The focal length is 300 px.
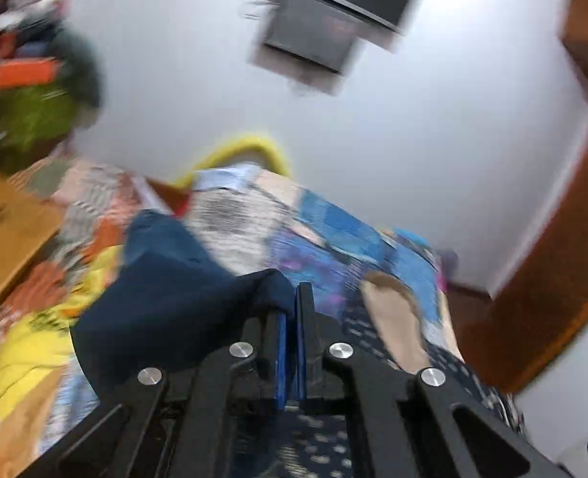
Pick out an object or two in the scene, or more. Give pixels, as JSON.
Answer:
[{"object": "sleeve", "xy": [166, 293]}]

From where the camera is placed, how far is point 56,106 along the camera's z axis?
91.7 centimetres

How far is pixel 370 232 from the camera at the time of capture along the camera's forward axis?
785 millimetres

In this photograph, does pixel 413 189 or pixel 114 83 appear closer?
pixel 114 83

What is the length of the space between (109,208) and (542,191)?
2545 mm

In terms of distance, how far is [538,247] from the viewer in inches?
66.58

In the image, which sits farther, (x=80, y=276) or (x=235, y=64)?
(x=235, y=64)

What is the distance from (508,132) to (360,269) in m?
1.50

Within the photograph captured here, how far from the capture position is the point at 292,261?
1.957 feet

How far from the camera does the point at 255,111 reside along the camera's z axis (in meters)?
1.28

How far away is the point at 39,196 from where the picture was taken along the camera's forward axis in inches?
23.50

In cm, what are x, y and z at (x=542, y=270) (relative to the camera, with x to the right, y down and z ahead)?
(183.6, 27.0, 160.3)

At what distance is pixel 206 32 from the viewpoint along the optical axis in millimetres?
1045

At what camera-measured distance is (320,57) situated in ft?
3.57

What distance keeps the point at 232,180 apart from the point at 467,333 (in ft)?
5.88

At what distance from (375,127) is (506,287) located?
5.668 ft

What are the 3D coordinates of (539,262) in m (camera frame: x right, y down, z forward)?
(1.844, 0.219, 1.647)

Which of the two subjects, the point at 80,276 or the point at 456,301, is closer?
the point at 80,276
